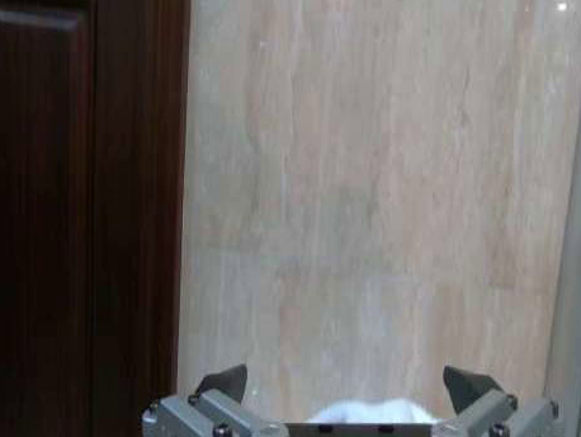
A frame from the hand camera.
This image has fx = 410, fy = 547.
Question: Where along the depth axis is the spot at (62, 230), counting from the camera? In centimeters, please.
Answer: 70.8 centimetres.

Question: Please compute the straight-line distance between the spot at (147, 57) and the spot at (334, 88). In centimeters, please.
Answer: 24.1 centimetres.

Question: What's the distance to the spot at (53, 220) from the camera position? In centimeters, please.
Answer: 70.9 centimetres.

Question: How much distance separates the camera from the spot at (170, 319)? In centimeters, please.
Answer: 56.6 centimetres.

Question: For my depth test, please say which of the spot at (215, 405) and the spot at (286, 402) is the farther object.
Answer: The spot at (286, 402).

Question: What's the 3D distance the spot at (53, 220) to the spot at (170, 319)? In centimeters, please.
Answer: 28.6 centimetres.

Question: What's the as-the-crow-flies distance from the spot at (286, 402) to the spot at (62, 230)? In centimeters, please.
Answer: 43.3 centimetres.

